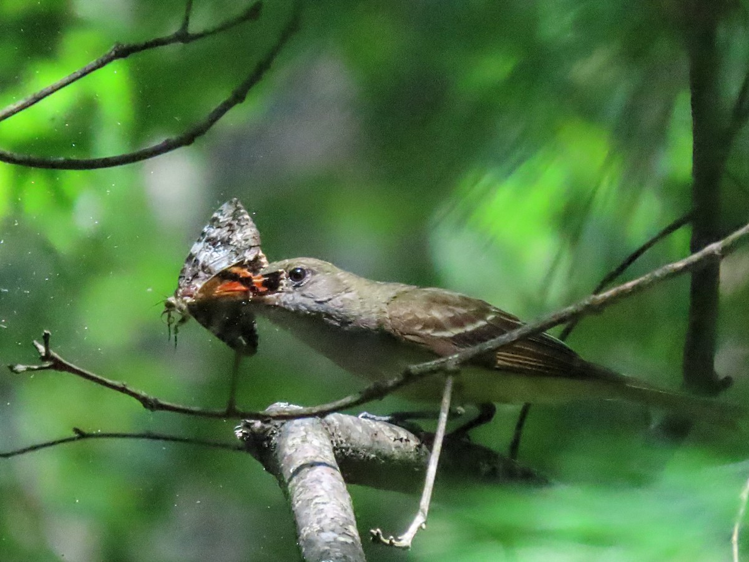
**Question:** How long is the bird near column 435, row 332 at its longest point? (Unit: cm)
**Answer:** 19cm.

